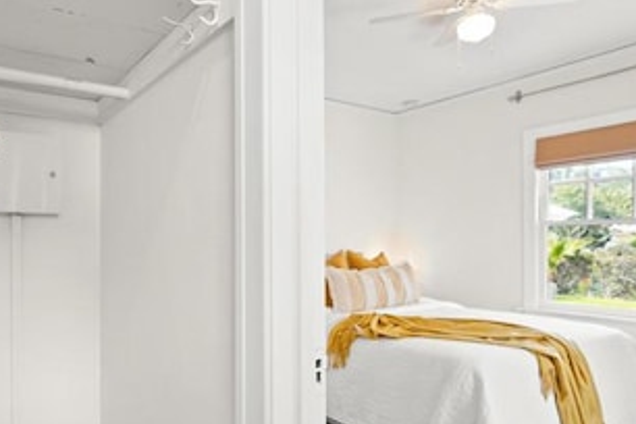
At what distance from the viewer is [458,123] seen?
4.79m

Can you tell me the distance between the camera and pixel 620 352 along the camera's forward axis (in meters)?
2.85

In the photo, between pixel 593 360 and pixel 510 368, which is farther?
pixel 593 360

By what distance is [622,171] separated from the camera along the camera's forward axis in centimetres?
410

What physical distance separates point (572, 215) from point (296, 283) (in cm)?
388

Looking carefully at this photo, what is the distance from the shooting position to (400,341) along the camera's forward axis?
2.53m

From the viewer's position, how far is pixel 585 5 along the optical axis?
325cm

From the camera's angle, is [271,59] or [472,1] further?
[472,1]

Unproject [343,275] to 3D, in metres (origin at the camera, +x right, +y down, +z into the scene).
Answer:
(0.13, 0.50, 3.52)

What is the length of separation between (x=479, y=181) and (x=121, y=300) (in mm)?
3773

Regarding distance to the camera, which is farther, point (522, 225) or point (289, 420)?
point (522, 225)

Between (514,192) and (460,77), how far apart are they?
1073 millimetres

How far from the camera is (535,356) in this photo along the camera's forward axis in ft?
7.62

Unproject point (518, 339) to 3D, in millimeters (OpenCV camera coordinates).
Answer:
(933, 662, 2531)

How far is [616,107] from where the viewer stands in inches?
159

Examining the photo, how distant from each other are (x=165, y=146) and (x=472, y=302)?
3.86 metres

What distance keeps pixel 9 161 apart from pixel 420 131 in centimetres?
414

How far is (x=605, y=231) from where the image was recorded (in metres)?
4.15

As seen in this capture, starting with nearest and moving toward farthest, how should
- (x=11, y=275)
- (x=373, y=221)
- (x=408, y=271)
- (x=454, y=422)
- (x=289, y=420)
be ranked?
(x=289, y=420)
(x=11, y=275)
(x=454, y=422)
(x=408, y=271)
(x=373, y=221)

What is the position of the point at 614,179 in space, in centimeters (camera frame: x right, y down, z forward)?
(209, -19, 414)

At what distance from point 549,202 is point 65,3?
4107 millimetres

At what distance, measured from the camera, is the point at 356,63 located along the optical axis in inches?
149

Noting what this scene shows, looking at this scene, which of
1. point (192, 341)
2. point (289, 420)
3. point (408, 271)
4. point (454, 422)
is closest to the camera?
point (289, 420)
